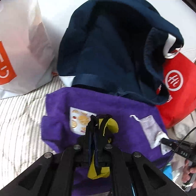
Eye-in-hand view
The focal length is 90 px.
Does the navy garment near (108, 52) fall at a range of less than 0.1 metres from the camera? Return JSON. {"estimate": false}
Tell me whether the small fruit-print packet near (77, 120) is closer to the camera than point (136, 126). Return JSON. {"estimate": true}
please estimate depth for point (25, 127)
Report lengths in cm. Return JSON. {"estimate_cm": 14.0}
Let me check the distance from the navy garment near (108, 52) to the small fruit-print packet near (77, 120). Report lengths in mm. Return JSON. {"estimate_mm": 202}
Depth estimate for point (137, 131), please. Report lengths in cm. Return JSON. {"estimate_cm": 23.3}
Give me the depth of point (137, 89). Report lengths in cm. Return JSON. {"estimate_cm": 28.9}
